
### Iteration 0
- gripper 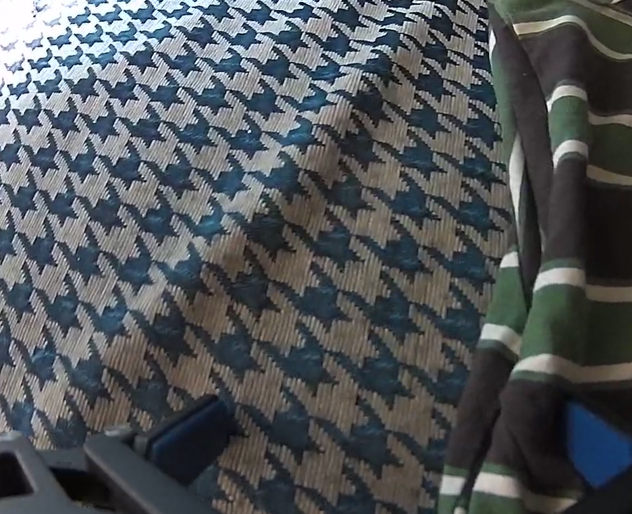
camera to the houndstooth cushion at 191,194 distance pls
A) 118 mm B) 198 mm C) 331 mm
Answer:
B

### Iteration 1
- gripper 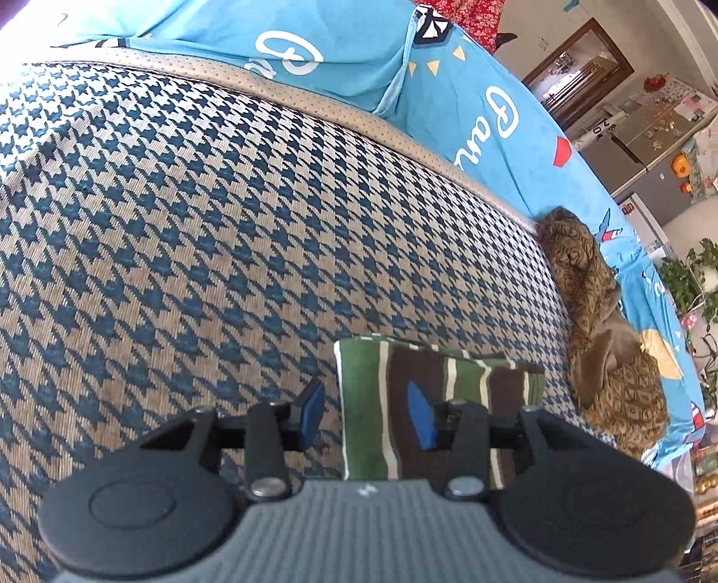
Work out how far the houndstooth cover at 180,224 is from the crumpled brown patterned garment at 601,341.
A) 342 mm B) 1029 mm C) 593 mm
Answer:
C
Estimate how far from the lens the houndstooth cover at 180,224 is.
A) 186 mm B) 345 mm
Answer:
A
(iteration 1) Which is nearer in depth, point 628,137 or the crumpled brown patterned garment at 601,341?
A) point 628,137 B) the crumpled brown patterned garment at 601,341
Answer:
B
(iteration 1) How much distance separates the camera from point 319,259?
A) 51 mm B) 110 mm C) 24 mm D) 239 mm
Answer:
D

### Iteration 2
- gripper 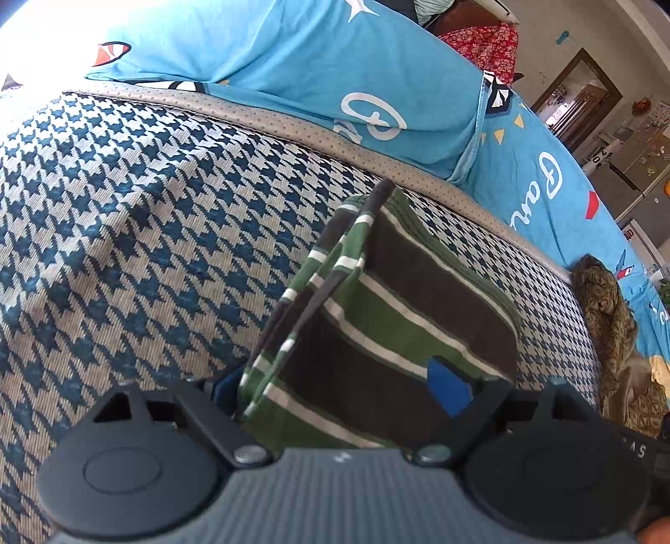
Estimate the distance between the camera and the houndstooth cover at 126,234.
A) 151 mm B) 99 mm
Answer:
A
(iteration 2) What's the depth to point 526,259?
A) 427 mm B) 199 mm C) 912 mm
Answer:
A
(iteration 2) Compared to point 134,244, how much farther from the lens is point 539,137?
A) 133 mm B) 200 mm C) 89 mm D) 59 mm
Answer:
B
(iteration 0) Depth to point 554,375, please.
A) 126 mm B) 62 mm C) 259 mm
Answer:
A
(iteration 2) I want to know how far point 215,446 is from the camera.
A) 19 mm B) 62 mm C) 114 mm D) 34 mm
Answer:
B
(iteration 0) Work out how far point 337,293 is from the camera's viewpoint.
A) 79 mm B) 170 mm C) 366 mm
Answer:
B
